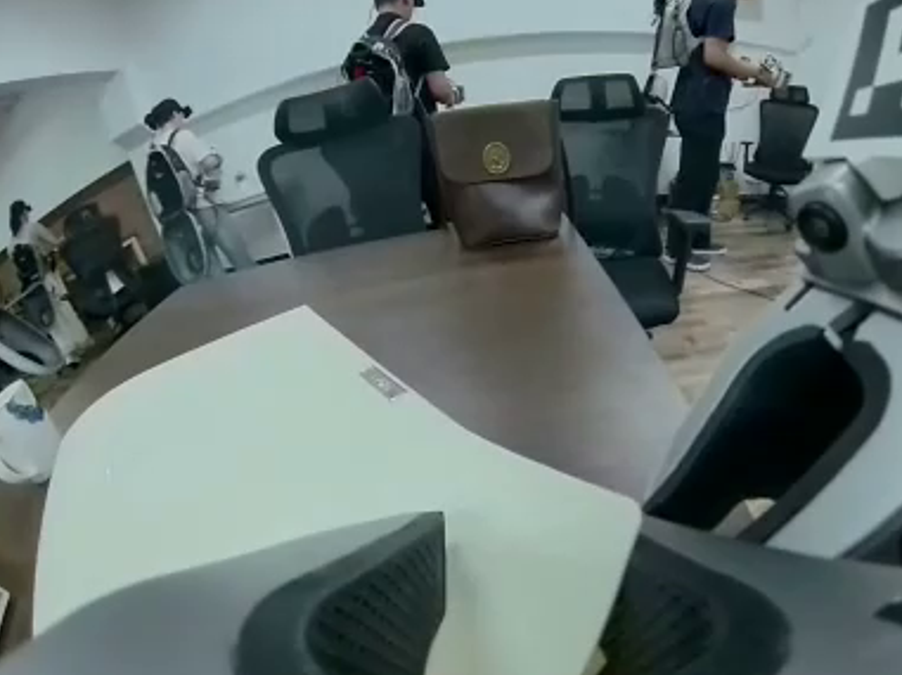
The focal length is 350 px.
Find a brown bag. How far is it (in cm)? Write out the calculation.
Location: (495, 214)
Edges: (438, 181), (563, 169)
Size in the image = sqrt((563 - 438)**2 + (181 - 169)**2) = 126 px
Real size ~ 16.8 cm
Distance = focal length * real size / size in the image = 350 * 16.8 / 126 = 46.7 cm
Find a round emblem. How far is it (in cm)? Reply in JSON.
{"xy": [495, 159], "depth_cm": 43.7}
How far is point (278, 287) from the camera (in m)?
0.490
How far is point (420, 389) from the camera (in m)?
0.267
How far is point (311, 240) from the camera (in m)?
1.015
